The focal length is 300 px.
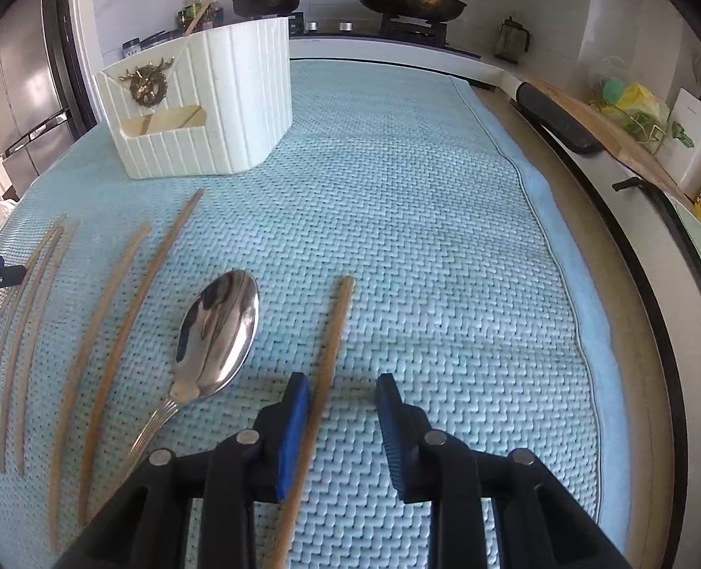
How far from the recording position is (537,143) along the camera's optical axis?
0.324 meters

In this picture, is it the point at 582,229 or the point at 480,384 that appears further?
the point at 582,229

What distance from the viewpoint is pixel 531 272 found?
17.1 centimetres

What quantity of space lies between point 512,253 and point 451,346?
9.0cm

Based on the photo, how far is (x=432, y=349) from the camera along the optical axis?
0.136 metres

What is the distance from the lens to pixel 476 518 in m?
0.044

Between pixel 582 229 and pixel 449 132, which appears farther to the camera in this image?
pixel 449 132

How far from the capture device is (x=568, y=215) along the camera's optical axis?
221 millimetres

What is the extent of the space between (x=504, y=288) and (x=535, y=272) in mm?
35

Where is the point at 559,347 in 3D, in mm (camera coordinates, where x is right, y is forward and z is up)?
(124, 140, -35)

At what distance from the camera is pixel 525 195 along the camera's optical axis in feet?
0.738

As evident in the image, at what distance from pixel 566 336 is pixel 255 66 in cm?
27.4

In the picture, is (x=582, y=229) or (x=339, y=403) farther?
(x=582, y=229)

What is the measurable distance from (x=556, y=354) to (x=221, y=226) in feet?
0.724

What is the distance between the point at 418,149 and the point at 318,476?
0.862ft

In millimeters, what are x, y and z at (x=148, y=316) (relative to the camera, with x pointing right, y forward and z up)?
(-113, 137, -16)

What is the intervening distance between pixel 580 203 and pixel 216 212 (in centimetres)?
35.2

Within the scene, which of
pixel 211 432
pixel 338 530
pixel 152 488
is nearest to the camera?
pixel 152 488

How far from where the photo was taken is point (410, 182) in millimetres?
219

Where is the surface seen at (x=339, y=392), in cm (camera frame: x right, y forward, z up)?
(-0.5, 12.2, -4.6)

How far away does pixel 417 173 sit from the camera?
0.226 meters

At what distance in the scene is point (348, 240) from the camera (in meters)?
0.176

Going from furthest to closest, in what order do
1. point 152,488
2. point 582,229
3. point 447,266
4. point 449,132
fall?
point 449,132, point 582,229, point 447,266, point 152,488
